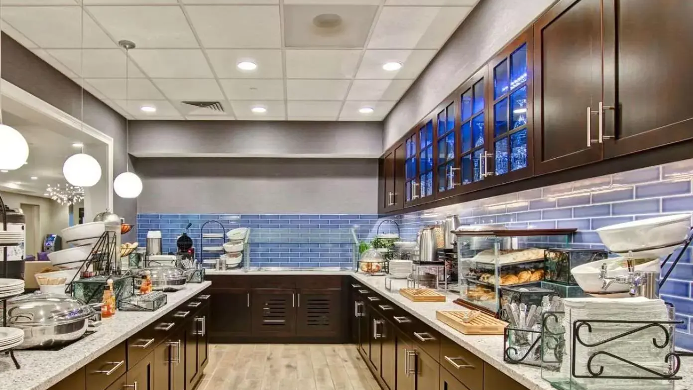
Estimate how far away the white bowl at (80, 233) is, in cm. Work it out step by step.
Endpoints: (61, 237), (105, 229)
Physical size ≈ 23.6 cm
Size in pixels = √((105 - 61)² + (237 - 229)²) = 45 px
Focal length ≈ 440 px
Distance from the camera = focal length × physical size / size in pixels = 440 × 23.6 / 45 = 230.8 cm
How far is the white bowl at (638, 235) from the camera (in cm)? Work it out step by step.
Endpoints: (598, 235), (691, 220)
Physical size ≈ 27.5 cm
Size in pixels = √((691 - 598)² + (235 - 220)²) = 94 px
Distance from the camera = focal length × physical size / size in pixels = 440 × 27.5 / 94 = 128.7 cm
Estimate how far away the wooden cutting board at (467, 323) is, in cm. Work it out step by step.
Endpoints: (437, 319), (506, 323)
Physical size ≈ 31.5 cm
Size in pixels = √((506 - 437)² + (323 - 319)²) = 69 px
Distance from the camera = focal length × physical size / size in pixels = 440 × 31.5 / 69 = 200.9 cm
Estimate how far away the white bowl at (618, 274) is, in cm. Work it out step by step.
Endpoints: (571, 274), (660, 269)
Physical size ≈ 29.7 cm
Size in pixels = √((660 - 571)² + (274 - 269)²) = 89 px
Distance from the camera = focal length × physical size / size in pixels = 440 × 29.7 / 89 = 146.8 cm
